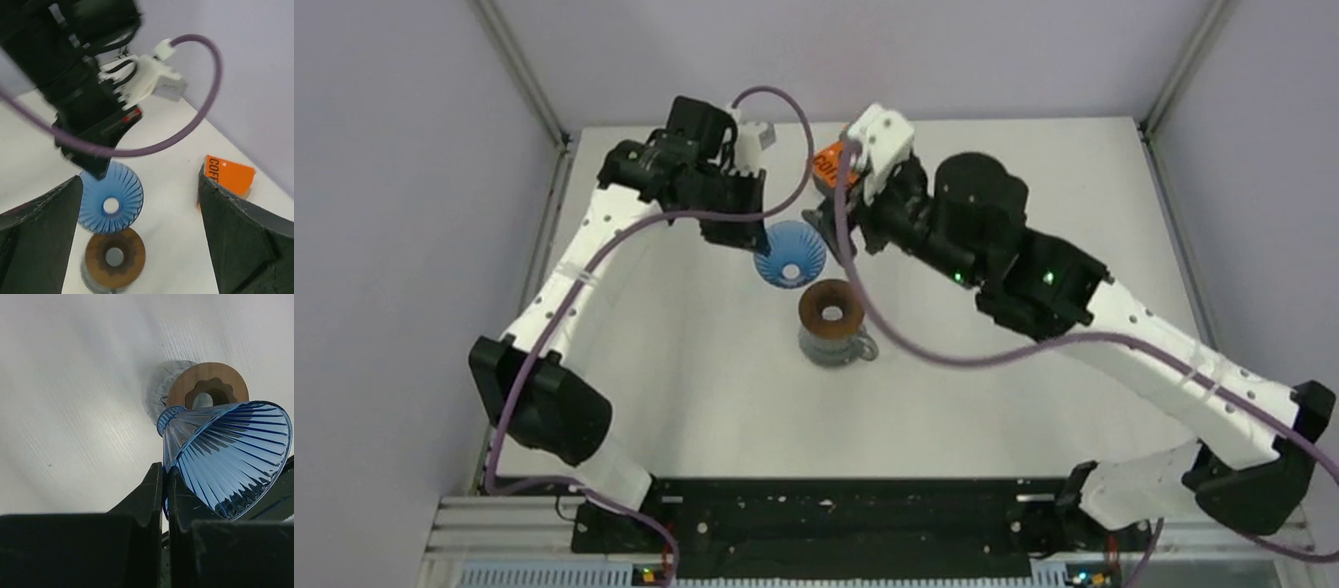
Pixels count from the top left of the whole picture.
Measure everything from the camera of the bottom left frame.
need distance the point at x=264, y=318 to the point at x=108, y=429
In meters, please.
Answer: I get 0.295 m.
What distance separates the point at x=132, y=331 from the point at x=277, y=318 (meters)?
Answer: 0.232 m
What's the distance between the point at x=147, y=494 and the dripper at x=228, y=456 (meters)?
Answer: Close to 0.105 m.
